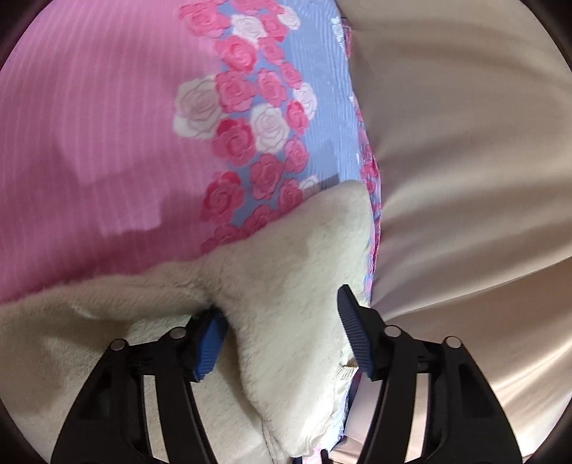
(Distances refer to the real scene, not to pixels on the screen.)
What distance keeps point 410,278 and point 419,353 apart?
0.375 metres

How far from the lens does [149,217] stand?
76 millimetres

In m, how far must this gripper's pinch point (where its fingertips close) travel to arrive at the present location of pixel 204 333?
0.063

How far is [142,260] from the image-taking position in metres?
0.077

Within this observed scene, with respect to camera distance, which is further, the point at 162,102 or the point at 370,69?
the point at 370,69

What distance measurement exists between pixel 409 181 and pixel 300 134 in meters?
0.274

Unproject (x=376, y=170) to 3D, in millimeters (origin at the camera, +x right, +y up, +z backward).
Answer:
(170, 118, -359)

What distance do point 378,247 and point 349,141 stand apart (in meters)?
0.265

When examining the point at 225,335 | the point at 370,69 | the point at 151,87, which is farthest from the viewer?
the point at 370,69

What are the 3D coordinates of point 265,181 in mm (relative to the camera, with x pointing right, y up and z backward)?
(-11, 33, -129)

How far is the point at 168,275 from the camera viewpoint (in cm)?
8.1

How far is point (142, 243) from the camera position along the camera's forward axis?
76 mm

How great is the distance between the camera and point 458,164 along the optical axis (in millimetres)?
253

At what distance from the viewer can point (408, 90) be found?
0.817 ft

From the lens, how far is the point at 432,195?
310mm

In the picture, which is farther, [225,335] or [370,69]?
[370,69]

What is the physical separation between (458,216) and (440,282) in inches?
5.04

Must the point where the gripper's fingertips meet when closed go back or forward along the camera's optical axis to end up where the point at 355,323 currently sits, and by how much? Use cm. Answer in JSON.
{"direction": "back", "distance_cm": 4.4}

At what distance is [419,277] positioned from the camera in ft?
1.179

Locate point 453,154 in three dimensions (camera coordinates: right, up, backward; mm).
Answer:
(271, 131, -251)

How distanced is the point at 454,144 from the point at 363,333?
0.344 metres

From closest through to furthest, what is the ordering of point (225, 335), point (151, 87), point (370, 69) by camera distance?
point (151, 87), point (225, 335), point (370, 69)

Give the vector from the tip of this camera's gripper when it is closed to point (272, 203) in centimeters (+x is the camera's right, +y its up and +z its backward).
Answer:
(-0.7, 5.5, -0.7)

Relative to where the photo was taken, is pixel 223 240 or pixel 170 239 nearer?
pixel 170 239

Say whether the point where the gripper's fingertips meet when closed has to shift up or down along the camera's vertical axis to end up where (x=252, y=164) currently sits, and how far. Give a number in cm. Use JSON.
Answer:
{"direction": "up", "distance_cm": 7.5}

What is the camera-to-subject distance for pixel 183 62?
2.69 inches

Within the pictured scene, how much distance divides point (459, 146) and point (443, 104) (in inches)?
2.84
